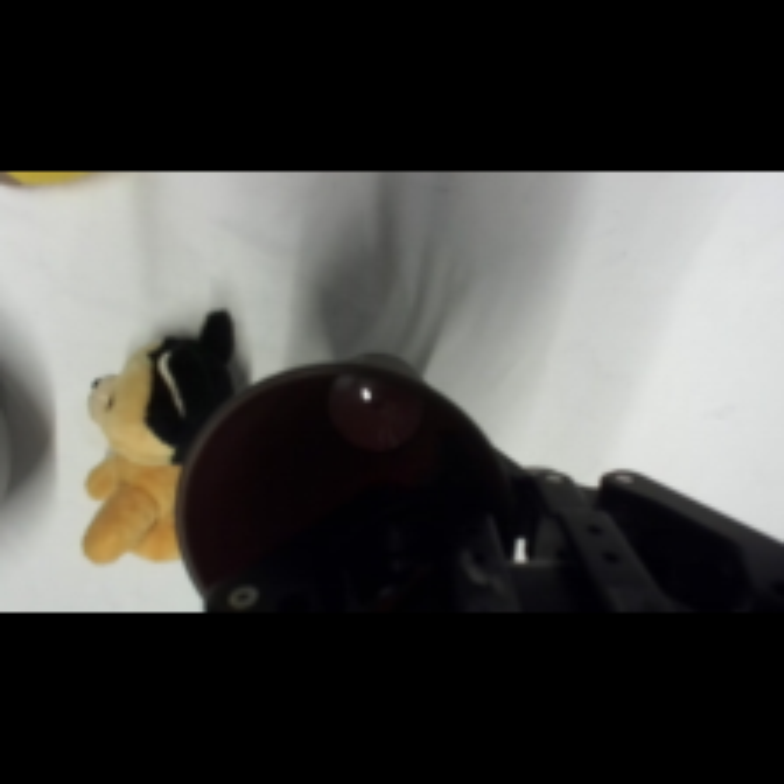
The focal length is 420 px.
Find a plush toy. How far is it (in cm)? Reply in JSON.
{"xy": [152, 411], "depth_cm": 19.7}
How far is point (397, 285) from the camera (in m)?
0.26
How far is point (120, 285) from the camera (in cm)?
23.7
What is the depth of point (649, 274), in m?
0.27
